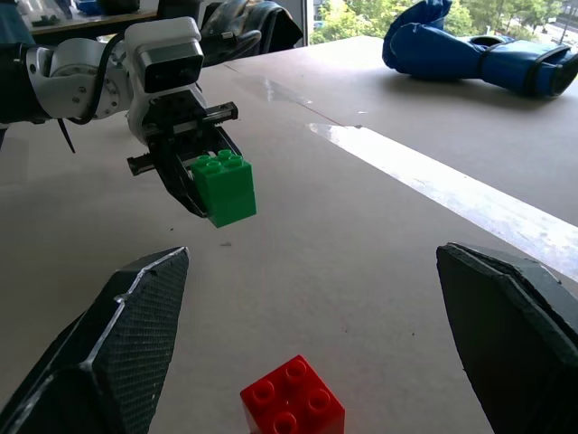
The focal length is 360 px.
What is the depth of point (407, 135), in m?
0.408
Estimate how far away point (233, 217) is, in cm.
24.8
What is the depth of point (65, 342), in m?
0.061
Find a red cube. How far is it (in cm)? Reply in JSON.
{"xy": [293, 401], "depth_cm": 14.1}
